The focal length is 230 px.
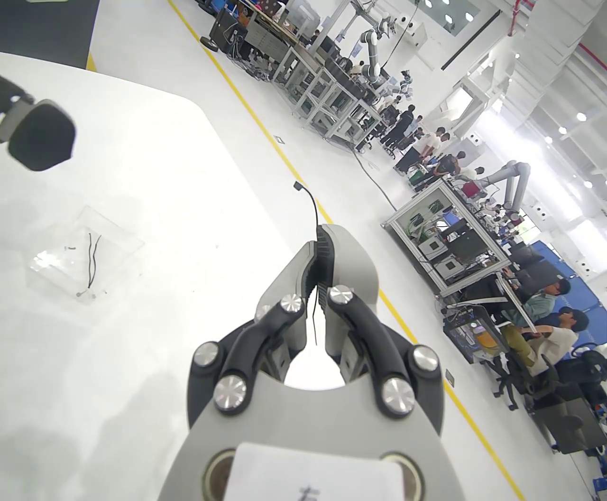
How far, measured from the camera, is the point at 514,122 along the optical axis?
442.5 centimetres

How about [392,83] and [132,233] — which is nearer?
[132,233]

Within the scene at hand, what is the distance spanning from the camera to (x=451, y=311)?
2.645m

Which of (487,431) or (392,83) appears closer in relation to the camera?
(487,431)

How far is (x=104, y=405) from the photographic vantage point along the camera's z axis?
21.5cm

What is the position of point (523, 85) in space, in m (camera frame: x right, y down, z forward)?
(4.323, -2.985, 4.098)

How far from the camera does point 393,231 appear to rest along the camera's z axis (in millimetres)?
3327

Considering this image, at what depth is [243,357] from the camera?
6.5 centimetres

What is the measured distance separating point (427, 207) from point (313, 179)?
4.859 feet

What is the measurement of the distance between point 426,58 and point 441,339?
5589 millimetres

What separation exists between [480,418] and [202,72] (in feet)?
15.094

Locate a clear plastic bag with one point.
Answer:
(114,242)

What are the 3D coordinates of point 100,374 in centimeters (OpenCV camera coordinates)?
(-22.7, 15.4, 22.8)

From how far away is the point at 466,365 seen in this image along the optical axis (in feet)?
7.589

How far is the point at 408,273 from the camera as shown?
279.5 cm

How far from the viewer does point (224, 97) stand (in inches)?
99.73

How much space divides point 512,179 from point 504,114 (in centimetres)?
232.6

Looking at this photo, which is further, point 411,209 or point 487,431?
point 411,209
